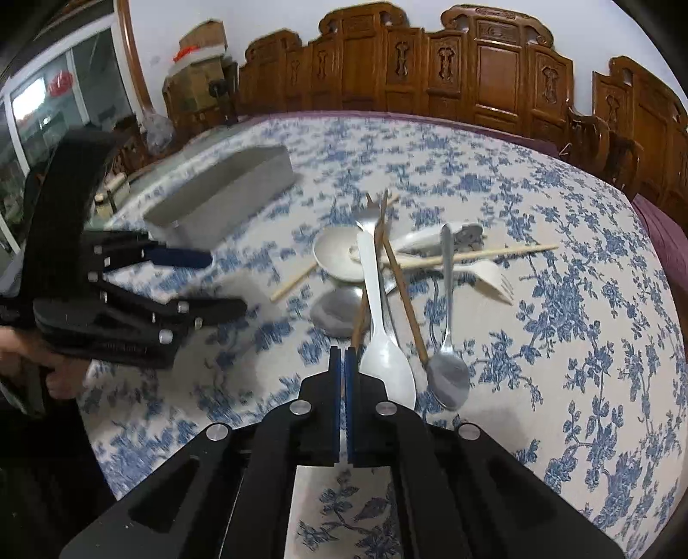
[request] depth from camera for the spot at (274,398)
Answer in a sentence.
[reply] From the viewpoint of this photo, the spot at (274,398) is 16.1 centimetres away.
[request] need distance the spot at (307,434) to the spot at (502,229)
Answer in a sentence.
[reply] As the crow flies, the spot at (307,434) to the spot at (502,229) is 27.2 centimetres.
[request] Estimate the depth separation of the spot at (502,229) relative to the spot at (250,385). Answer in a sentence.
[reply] Relative to the spot at (250,385), the spot at (502,229) is further back by 7.5 centimetres.
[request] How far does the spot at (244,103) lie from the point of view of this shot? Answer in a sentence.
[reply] Measured from the camera, the spot at (244,103) is 154.5 centimetres away.
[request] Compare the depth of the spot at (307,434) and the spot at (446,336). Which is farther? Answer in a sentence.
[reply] Between the spot at (307,434) and the spot at (446,336), the greater distance from the camera belongs to the spot at (446,336).
